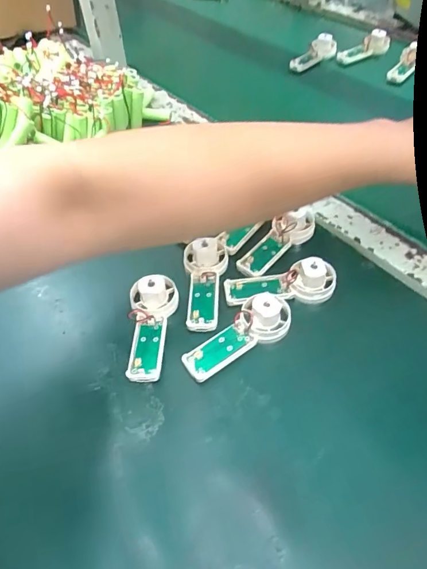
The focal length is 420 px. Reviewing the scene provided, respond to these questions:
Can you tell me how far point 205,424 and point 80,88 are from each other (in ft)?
1.381

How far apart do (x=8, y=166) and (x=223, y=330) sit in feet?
0.610

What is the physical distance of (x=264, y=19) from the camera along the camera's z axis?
3.169 feet

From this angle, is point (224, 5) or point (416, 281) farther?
point (224, 5)

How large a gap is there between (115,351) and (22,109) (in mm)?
304

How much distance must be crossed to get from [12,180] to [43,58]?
447mm

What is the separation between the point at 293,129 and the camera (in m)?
0.304

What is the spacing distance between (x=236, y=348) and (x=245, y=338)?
0.011 m

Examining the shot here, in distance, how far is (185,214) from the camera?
307 mm

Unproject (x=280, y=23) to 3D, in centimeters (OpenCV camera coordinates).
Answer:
(14.6, -56.8, 92.1)

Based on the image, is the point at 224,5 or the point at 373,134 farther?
the point at 224,5

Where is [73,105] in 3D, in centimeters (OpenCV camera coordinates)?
(-16.3, -20.9, 49.4)

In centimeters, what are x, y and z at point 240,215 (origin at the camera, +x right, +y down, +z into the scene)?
(2.1, -5.3, 32.7)

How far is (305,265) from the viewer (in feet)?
1.159

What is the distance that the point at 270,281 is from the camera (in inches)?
14.55

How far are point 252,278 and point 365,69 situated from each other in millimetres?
516

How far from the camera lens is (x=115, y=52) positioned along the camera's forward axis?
2.266 ft

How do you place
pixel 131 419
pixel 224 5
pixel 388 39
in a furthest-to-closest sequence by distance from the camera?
pixel 224 5 > pixel 388 39 > pixel 131 419

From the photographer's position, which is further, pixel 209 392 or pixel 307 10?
pixel 307 10

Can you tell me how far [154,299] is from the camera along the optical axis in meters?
0.343

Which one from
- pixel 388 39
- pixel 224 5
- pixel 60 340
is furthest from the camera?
pixel 224 5

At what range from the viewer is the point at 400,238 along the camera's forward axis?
1.327 feet

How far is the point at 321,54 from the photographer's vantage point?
68.2 cm
